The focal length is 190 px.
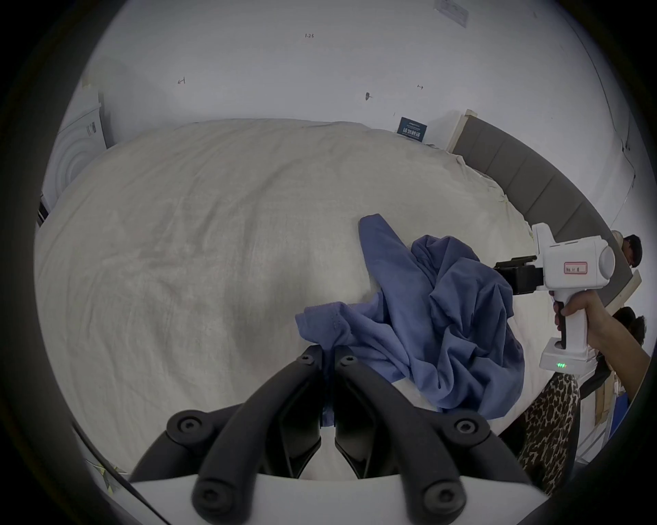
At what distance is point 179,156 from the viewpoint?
0.370m

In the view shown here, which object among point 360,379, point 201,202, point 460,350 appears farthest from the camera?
point 201,202

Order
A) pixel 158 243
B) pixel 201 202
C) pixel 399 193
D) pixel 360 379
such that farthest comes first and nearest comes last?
pixel 399 193, pixel 201 202, pixel 158 243, pixel 360 379

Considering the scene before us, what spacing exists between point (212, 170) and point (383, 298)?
0.406 meters

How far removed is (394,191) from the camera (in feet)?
1.286

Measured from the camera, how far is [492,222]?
1.380 ft

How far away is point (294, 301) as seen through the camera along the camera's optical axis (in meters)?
0.206

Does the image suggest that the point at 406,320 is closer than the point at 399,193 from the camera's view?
Yes

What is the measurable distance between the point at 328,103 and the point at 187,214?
3.052ft

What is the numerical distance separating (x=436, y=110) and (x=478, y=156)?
37.7cm

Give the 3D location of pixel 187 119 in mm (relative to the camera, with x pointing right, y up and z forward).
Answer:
(-776, 787, 669)

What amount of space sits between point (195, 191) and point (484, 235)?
2.068 ft

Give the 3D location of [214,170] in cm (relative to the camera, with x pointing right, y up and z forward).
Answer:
(-24.3, 19.7, 33.2)

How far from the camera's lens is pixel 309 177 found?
0.361 m

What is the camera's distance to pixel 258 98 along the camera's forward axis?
2.280 feet

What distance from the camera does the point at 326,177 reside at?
1.224 ft

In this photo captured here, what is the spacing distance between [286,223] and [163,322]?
0.207 meters

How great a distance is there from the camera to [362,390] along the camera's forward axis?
6.6 centimetres

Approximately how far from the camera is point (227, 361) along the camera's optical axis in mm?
151

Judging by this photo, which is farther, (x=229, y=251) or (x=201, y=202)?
(x=201, y=202)

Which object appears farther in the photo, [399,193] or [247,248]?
[399,193]

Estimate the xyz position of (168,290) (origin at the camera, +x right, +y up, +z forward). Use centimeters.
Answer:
(-18.6, -3.2, 17.4)

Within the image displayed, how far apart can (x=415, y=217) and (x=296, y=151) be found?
1.089ft
